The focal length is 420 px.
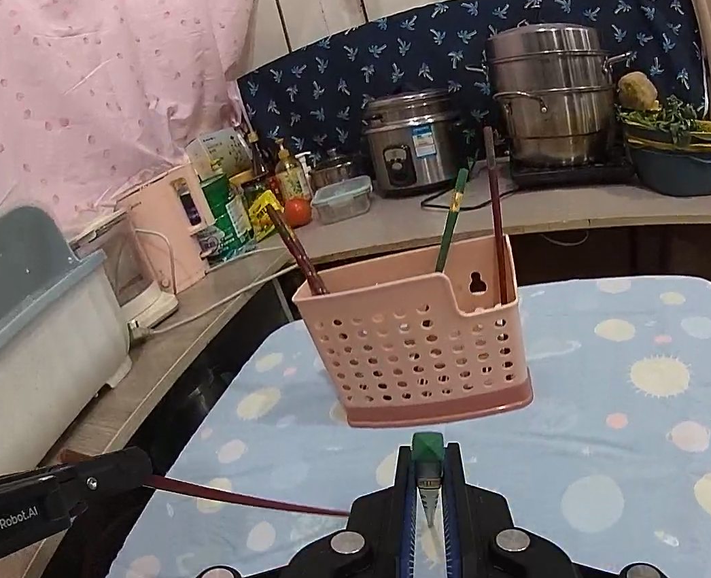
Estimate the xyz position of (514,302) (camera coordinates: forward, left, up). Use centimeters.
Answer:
(31.6, -12.4, -0.9)

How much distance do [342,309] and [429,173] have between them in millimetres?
739

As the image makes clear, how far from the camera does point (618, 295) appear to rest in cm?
45.4

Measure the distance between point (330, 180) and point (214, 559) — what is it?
3.545 ft

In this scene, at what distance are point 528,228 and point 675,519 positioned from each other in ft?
1.824

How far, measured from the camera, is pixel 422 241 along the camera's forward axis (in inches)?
29.56

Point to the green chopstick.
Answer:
[429, 449]

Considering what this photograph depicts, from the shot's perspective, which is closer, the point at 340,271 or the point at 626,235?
the point at 340,271

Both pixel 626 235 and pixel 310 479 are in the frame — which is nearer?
pixel 310 479

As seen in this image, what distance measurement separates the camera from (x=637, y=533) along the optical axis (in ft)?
0.648

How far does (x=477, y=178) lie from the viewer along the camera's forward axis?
1066 mm

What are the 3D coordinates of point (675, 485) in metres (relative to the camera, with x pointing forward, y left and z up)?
(0.213, -0.228, -0.136)

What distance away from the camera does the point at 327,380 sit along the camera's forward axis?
1.649ft

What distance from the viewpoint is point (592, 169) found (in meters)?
0.774

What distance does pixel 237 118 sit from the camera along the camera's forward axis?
1380 millimetres

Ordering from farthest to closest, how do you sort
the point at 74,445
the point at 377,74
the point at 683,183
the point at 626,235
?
the point at 377,74 > the point at 626,235 > the point at 683,183 > the point at 74,445

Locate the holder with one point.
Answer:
[414, 349]

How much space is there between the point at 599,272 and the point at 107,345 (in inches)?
35.61

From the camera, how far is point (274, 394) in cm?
51.4
